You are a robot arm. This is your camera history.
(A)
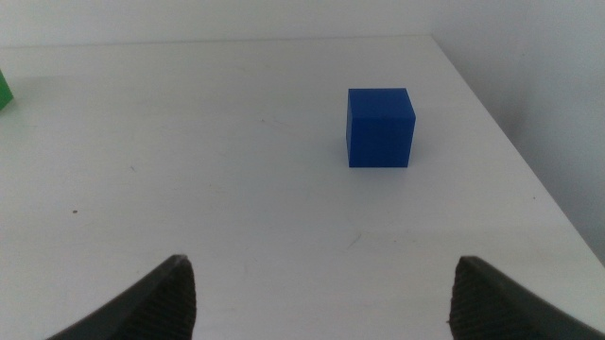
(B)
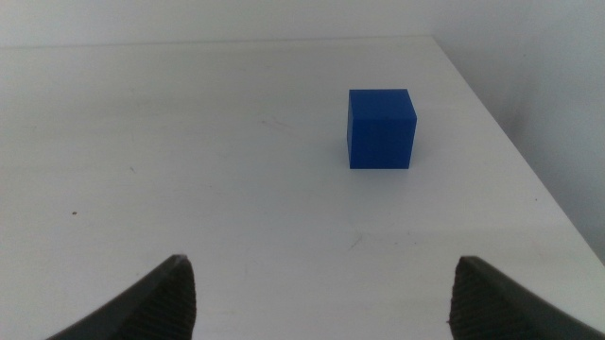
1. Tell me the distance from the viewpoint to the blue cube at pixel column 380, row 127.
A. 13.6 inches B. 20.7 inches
A
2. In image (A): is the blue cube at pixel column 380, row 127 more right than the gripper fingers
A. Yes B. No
A
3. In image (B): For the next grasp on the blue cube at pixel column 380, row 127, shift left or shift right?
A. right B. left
A
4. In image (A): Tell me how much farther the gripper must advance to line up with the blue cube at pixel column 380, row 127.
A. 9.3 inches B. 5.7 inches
A
